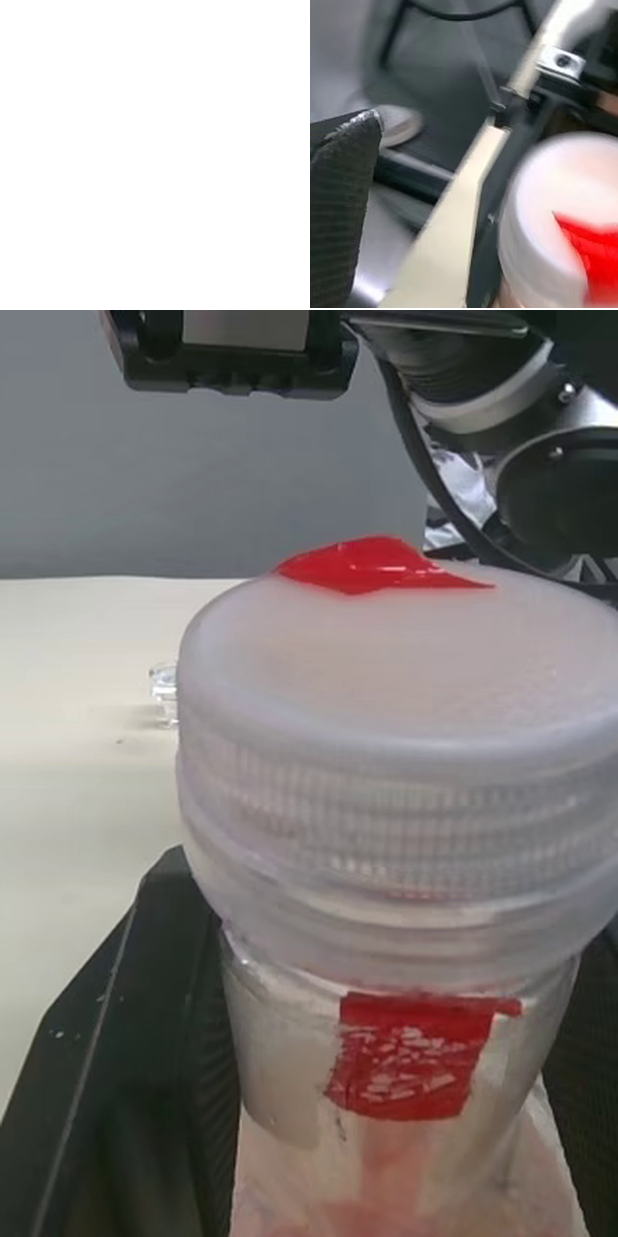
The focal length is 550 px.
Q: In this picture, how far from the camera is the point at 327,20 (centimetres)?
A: 92.7cm.
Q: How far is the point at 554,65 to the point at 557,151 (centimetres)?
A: 5.2cm.
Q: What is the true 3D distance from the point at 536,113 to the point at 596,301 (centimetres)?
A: 7.3cm.
